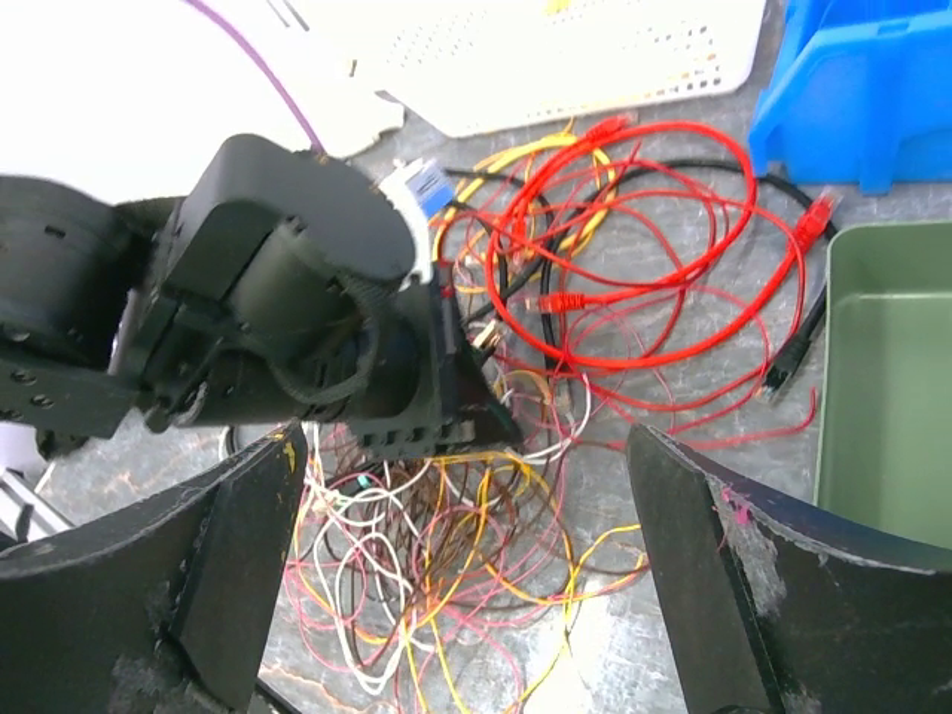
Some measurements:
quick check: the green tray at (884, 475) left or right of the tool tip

Right.

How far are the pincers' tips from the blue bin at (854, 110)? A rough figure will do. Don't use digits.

Two hundred ninety-eight millimetres.

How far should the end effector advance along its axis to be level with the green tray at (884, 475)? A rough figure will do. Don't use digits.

Fifty-five millimetres.

